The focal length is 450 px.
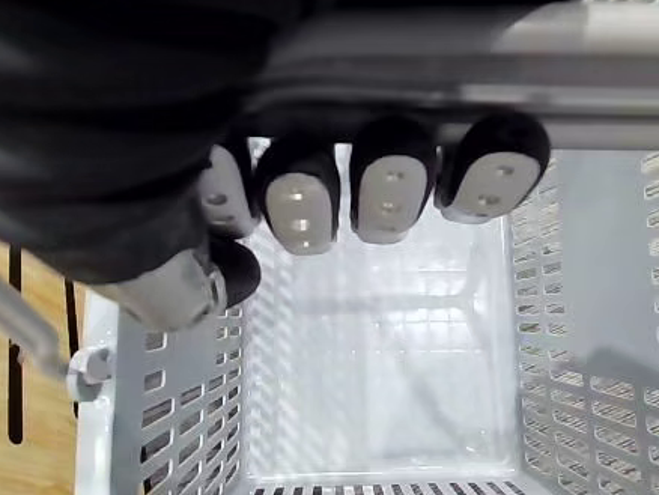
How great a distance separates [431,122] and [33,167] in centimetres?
6.2

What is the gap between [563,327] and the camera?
0.292 m

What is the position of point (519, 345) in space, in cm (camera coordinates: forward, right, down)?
(35.1, 14.4, 7.5)

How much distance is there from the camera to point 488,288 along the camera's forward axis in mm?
365

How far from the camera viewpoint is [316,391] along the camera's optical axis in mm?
351

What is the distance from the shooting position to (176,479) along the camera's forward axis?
0.218 m

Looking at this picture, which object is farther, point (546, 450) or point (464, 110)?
point (546, 450)

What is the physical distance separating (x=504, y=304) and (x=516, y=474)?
12.4 centimetres

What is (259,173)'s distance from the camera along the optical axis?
0.085 m

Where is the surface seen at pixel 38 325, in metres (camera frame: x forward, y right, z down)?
(0.110, -0.073, 0.020)

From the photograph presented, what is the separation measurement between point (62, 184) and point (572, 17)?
0.074 meters

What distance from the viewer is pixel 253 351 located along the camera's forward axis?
0.355 meters

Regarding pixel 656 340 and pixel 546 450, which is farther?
pixel 546 450

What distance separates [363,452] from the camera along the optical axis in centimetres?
34.3

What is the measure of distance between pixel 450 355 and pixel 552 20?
318mm

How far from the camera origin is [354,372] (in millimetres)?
354

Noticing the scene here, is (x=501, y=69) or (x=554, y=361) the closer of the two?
(x=501, y=69)

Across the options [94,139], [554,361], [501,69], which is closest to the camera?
[94,139]

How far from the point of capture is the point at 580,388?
0.892 ft

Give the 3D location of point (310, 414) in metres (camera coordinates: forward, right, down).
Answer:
(0.348, -0.015, 0.129)

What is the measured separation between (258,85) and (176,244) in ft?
0.096

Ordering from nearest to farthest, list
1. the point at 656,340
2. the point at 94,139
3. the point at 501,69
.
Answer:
the point at 94,139 → the point at 501,69 → the point at 656,340

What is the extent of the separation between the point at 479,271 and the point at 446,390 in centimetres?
9.7
